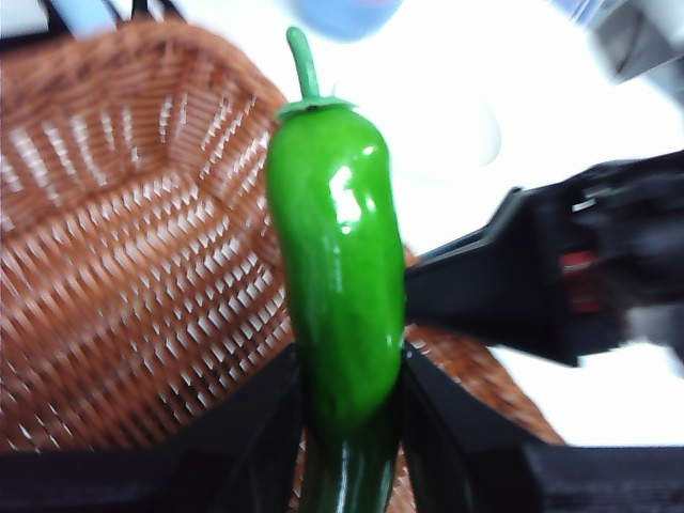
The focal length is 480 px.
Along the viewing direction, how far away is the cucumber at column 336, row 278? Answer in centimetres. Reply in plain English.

Along the camera's viewing axis, the cucumber at column 336, row 278 is 9.9 centimeters out.

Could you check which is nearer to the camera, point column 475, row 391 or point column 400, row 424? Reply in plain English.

Comparing point column 475, row 391 with point column 400, row 424, the nearer to the camera is point column 400, row 424.

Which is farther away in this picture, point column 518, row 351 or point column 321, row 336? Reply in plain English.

Of point column 518, row 351 and point column 321, row 336, the one with the larger depth is point column 518, row 351.

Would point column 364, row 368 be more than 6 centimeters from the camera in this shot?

yep

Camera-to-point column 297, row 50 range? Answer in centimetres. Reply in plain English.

The distance between the camera and point column 297, row 50 comes out to 11.4 centimeters.

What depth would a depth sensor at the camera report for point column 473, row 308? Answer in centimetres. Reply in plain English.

The distance between the camera and point column 473, row 308 comes out to 17.8 centimeters.

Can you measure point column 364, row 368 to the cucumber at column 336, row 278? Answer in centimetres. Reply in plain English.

Taking depth into account, point column 364, row 368 and the cucumber at column 336, row 278 are 2.1 centimeters apart.

